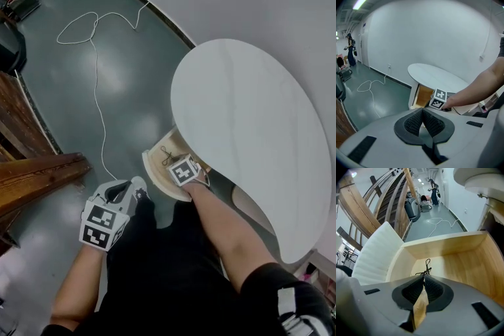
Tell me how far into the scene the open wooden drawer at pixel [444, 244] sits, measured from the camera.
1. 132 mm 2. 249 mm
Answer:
1
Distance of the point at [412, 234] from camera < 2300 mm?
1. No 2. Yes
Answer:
2
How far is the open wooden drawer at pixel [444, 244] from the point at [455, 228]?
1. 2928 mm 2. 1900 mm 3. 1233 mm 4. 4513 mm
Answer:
3
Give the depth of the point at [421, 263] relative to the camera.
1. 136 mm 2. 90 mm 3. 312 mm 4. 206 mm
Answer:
4
